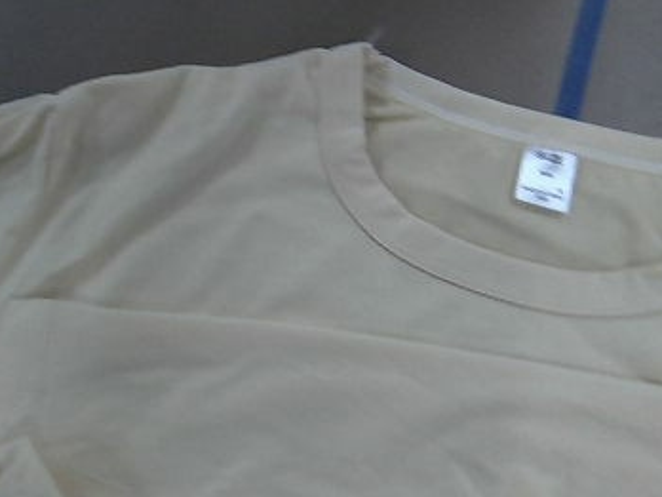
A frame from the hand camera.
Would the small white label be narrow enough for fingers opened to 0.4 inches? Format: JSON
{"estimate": false}
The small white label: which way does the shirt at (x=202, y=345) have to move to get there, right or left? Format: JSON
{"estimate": "right"}
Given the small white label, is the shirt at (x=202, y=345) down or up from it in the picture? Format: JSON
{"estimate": "down"}
